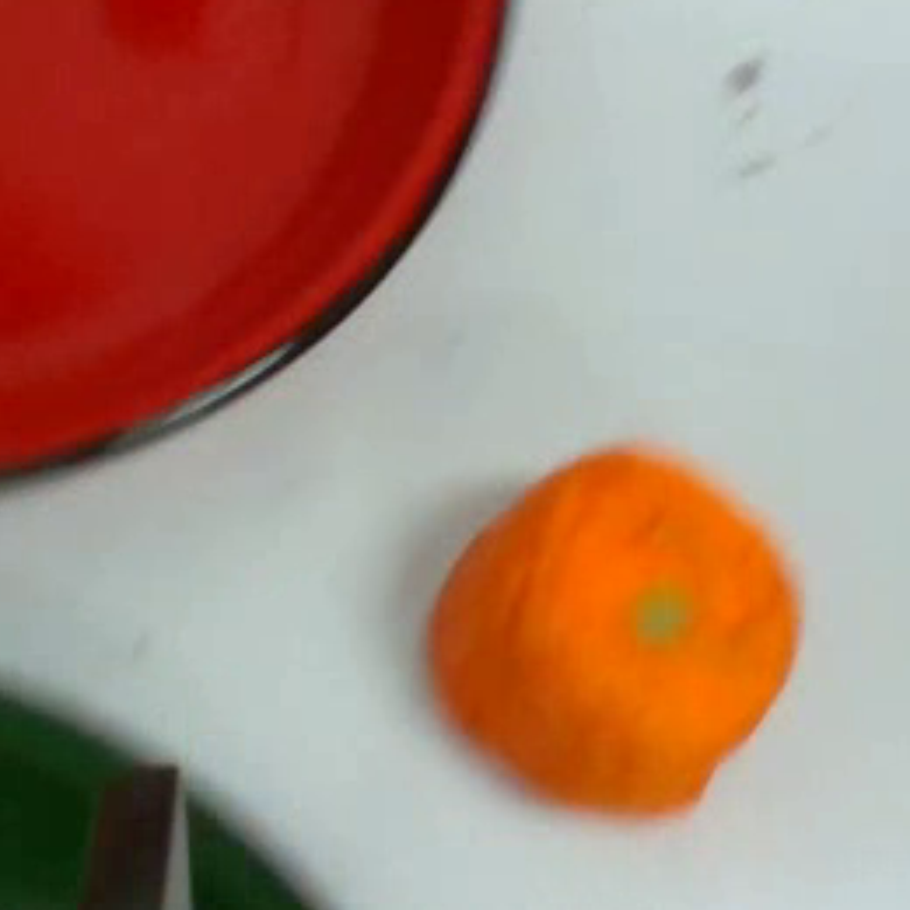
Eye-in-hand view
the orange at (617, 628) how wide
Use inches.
2.1 inches
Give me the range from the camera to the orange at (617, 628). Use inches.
13.2 inches
